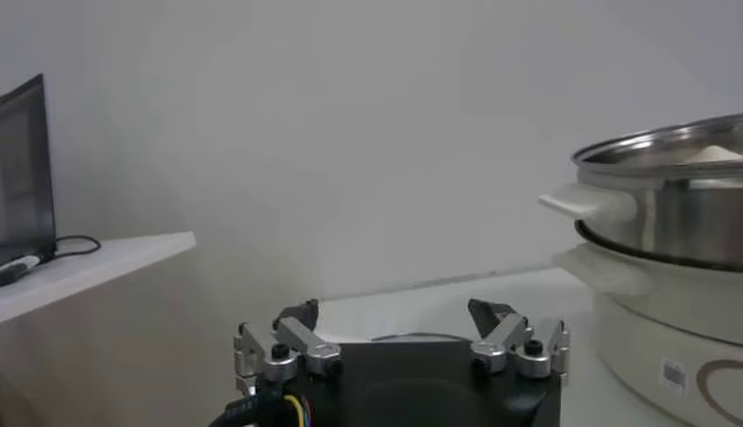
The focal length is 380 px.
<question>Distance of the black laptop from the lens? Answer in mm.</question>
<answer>487 mm</answer>
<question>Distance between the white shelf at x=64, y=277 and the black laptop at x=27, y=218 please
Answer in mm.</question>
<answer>195 mm</answer>
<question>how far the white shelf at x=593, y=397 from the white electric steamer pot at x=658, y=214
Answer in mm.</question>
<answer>192 mm</answer>
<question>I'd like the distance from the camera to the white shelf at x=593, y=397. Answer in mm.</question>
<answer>356 mm</answer>
